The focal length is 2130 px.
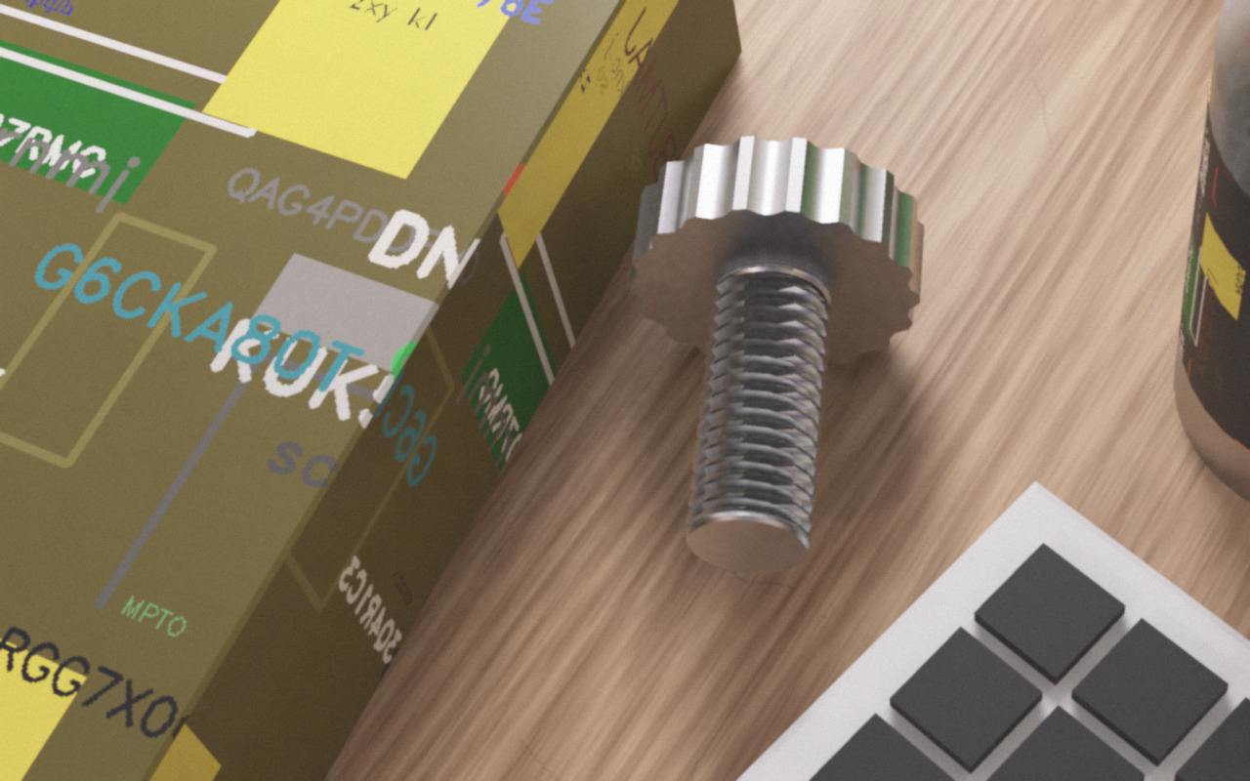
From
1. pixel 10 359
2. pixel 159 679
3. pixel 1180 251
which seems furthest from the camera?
pixel 1180 251

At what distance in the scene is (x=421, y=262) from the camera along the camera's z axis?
0.330 metres

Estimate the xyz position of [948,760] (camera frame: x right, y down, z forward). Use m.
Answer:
(0.048, 0.055, 0.315)

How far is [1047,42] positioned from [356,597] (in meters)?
0.169

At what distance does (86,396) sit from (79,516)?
0.021m

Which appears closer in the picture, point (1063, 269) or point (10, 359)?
point (10, 359)

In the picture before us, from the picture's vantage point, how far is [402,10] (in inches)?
14.10

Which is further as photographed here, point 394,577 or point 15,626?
point 394,577

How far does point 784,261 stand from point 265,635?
0.334 ft

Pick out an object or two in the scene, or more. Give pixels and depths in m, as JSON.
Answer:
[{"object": "bolt", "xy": [770, 319], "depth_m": 0.338}]

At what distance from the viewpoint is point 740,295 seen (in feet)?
1.126

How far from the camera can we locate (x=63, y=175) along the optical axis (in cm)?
35.1

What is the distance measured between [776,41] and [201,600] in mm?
169

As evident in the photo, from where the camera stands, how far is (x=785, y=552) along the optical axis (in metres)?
0.327

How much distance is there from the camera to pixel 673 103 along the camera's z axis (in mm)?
386

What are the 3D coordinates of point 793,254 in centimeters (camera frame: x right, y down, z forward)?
(2.7, -2.2, 34.0)

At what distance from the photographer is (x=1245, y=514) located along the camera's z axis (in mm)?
344

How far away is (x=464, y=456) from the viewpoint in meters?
0.352
